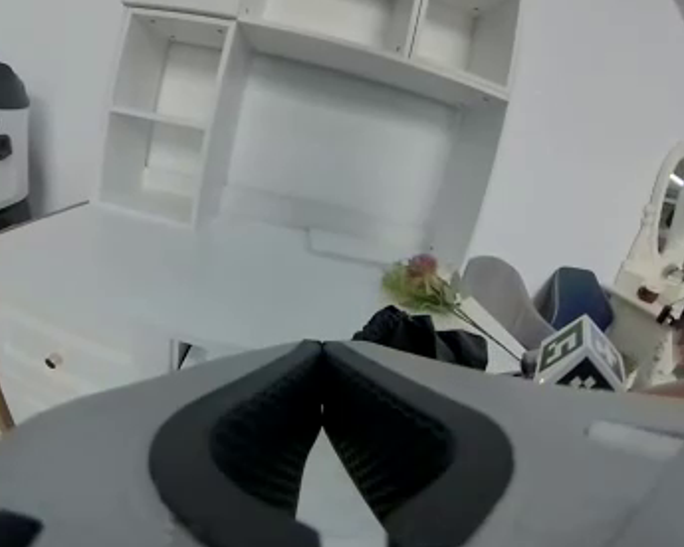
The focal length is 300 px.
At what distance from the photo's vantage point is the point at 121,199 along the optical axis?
2.212 ft

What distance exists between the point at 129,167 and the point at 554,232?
5.135ft

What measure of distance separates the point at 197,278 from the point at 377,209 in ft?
2.080

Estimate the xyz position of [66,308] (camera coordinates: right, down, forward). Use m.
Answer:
(-0.394, 0.074, 0.346)

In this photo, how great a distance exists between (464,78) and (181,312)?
774 mm

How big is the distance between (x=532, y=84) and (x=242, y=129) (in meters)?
1.032

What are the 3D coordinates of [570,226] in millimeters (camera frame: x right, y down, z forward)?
(980, -151, 1121)

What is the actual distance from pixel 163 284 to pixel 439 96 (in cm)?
86.8

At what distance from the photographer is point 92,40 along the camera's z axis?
579 mm

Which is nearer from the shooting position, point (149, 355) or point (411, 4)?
point (149, 355)

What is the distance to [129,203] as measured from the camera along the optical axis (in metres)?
0.665

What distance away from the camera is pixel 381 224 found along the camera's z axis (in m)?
0.985

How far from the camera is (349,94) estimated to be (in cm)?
79.4

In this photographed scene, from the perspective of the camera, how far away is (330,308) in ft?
1.783

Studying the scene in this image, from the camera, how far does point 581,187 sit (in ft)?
3.451

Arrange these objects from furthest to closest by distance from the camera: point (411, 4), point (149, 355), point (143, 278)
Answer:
point (411, 4) → point (143, 278) → point (149, 355)

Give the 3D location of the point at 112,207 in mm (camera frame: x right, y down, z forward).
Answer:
(-579, -140, 620)

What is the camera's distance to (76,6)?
1.672 ft

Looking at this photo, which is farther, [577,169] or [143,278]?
[577,169]

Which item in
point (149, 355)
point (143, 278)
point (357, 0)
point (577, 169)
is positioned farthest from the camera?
point (577, 169)

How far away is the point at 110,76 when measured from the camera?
47.9 centimetres

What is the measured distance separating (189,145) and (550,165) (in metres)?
1.304

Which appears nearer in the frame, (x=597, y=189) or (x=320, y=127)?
(x=320, y=127)
